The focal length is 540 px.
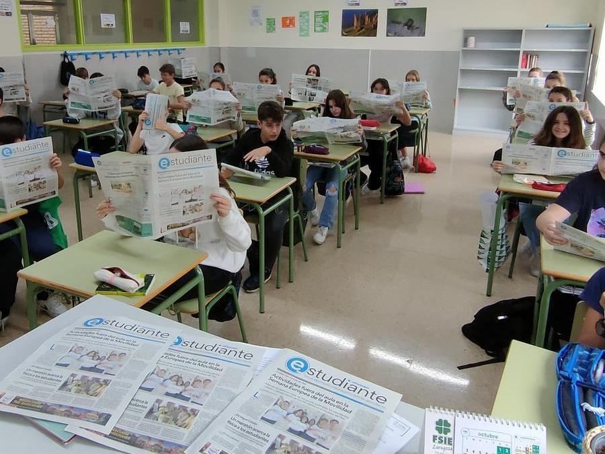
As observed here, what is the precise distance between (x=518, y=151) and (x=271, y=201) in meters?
1.55

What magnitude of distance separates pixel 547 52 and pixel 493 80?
2.76 ft

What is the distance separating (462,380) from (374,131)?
2.81 meters

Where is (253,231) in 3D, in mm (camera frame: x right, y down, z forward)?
(-382, 37, 4173)

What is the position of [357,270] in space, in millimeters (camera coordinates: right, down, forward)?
(372, 299, 3695)

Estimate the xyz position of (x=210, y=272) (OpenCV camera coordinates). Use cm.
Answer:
(-40, 20, 231)

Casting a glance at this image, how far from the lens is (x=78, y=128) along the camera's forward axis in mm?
5087

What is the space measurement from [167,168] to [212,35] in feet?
29.1

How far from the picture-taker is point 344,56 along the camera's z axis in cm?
944

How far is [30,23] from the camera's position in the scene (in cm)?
665

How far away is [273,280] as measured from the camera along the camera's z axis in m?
3.53

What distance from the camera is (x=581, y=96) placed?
26.5 feet

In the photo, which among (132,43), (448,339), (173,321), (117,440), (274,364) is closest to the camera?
(117,440)

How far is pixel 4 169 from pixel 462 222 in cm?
359

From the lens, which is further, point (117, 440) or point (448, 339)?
point (448, 339)

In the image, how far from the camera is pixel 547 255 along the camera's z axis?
2.18m

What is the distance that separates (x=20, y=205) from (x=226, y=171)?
1.18m

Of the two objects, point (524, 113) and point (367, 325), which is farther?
point (524, 113)

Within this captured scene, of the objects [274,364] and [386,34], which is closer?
[274,364]

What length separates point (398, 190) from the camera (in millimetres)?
5264

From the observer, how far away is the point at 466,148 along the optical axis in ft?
25.6

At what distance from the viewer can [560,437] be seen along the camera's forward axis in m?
1.09

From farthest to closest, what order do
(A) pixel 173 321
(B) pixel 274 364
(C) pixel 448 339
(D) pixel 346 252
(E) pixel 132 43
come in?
1. (E) pixel 132 43
2. (D) pixel 346 252
3. (C) pixel 448 339
4. (A) pixel 173 321
5. (B) pixel 274 364
